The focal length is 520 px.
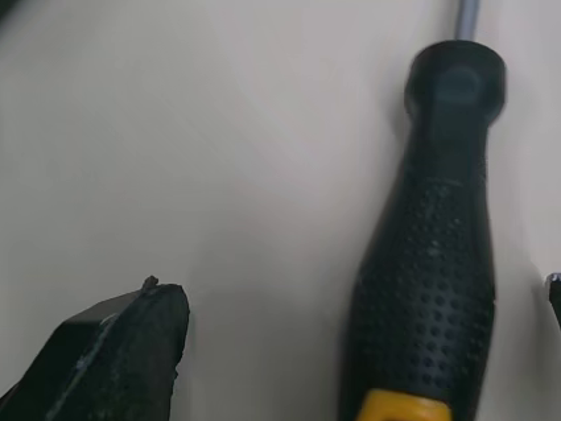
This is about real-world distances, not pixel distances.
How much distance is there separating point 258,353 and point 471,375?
0.04 metres

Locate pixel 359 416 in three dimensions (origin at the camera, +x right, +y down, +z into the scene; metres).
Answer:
(0.013, 0.033, 0.081)

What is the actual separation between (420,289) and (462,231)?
0.044 feet

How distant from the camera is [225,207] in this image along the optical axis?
0.11 m

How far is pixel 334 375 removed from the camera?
3.71 inches

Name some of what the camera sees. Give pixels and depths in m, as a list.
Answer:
- screwdriver (421,268): 0.083 m

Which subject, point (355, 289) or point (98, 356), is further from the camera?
point (355, 289)

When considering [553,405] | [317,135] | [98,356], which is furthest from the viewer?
[317,135]

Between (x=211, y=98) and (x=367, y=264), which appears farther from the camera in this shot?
(x=211, y=98)

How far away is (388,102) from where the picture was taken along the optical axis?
11.3 cm

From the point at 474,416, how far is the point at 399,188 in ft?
0.14

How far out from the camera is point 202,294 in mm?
103

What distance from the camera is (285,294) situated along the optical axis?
10.1 cm

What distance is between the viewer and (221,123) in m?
0.12

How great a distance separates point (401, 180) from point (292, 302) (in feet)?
0.10

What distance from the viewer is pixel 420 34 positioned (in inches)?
4.62

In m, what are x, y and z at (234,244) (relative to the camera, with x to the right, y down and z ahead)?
(-0.009, 0.007, 0.106)

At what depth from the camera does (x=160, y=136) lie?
0.12 m
